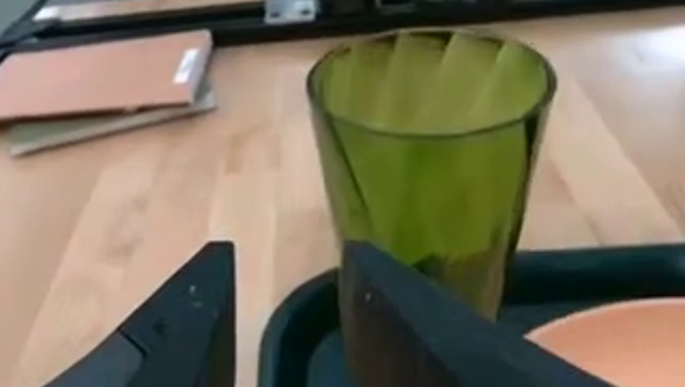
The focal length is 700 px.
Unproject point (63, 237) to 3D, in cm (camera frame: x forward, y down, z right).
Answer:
(45.9, 3.1, -19.3)

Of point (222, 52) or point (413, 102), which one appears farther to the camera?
point (222, 52)

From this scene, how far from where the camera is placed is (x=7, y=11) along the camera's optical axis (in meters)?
3.233

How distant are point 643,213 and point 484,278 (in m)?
0.197

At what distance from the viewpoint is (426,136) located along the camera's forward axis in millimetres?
246

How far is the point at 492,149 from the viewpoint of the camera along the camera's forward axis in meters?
0.253

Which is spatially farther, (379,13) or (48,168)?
(379,13)

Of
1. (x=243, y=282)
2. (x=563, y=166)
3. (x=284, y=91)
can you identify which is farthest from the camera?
(x=284, y=91)

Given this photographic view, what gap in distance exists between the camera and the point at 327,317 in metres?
0.382

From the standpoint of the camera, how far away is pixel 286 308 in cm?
37.0

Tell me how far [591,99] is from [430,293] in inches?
20.27

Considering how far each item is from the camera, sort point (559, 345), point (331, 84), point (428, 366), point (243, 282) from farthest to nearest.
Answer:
1. point (243, 282)
2. point (559, 345)
3. point (331, 84)
4. point (428, 366)

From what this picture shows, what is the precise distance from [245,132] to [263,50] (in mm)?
157

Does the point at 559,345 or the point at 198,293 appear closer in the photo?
the point at 198,293

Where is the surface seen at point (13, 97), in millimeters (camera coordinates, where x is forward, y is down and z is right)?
(598, -88, -302)

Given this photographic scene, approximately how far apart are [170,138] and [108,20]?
26.3 cm

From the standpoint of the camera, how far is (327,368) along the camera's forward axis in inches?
14.31

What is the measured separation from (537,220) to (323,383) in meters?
0.179

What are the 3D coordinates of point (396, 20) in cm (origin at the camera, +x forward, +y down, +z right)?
(69.5, -17.0, 5.0)

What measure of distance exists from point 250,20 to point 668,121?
0.386 metres

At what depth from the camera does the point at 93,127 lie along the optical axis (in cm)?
56.6

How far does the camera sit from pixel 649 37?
2.108 feet

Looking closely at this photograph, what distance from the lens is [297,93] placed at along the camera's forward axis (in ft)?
1.993
